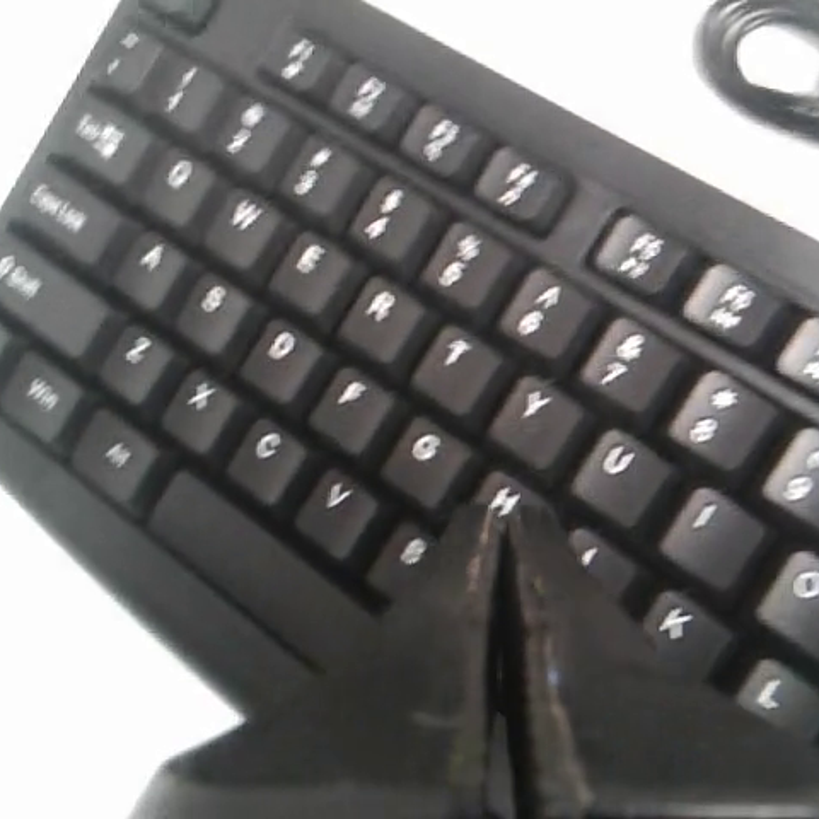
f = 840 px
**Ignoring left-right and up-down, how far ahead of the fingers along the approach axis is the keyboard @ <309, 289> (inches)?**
Roughly 2.8 inches.

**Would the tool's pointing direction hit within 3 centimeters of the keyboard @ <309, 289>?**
no

